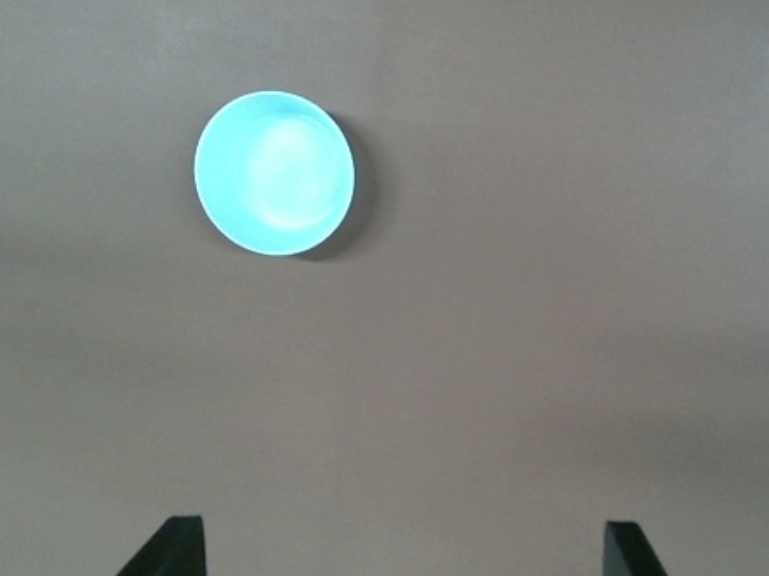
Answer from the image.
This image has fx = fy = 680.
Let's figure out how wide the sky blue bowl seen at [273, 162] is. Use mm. Around 117 mm
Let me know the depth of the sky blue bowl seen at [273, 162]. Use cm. Around 53.4 cm
